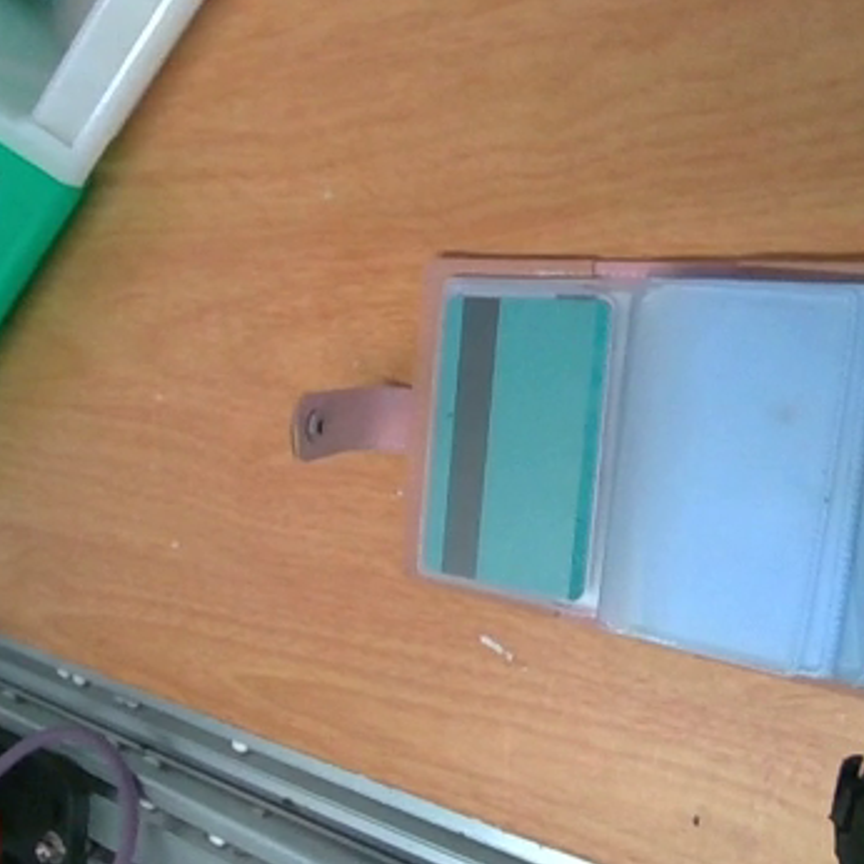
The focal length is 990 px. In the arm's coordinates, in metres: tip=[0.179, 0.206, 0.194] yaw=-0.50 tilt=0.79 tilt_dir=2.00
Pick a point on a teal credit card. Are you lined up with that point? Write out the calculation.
Teal credit card: pixel (523, 363)
Spot straight below the gripper: (851, 597)
Error right in the picture ≈ -0.090 m
Error up in the picture ≈ 0.060 m
Picture right, in the arm's axes = (cos(yaw), sin(yaw)) = (cos(-0.50), sin(-0.50)) = (0.878, -0.479)
Picture up, in the arm's axes = (-sin(yaw), cos(yaw)) = (0.479, 0.878)
Move = error right × picture right + error up × picture up = -0.090 × (0.878, -0.479) + 0.060 × (0.479, 0.878) = (-0.050, 0.096) m
Goal = tip + move = (0.179, 0.206) + (-0.050, 0.096) = (0.129, 0.302) m
Distance to move = √((-0.050)² + 0.096²) = 0.108 m
Lined up (within 0.02 m)? 0.108 ≥ 0.02, so no
